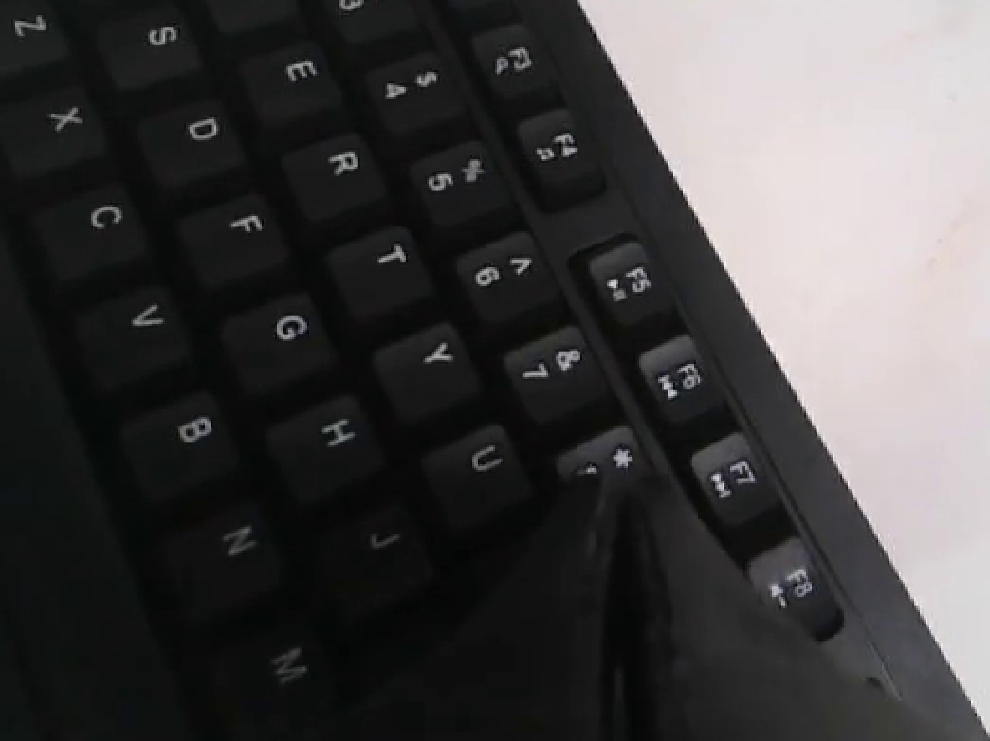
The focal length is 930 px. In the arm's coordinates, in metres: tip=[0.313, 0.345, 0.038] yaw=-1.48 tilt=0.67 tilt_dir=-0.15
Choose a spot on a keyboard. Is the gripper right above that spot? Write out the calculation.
Keyboard: pixel (361, 290)
Spot straight below the gripper: (582, 594)
Offset right in the picture ≈ -0.037 m
Offset up in the picture ≈ 0.048 m
Picture right, in the arm's axes = (cos(yaw), sin(yaw)) = (cos(-1.48), sin(-1.48)) = (0.091, -0.996)
Picture up, in the arm's axes = (-sin(yaw), cos(yaw)) = (0.996, 0.091)
Move = offset right × picture right + offset up × picture up = -0.037 × (0.091, -0.996) + 0.048 × (0.996, 0.091) = (0.044, 0.041) m
New position = tip + move = (0.313, 0.345) + (0.044, 0.041) = (0.357, 0.386) m
Distance to move = √(0.044² + 0.041²) = 0.060 m
Lined up (within 0.02 m)? 0.060 ≥ 0.02, so no
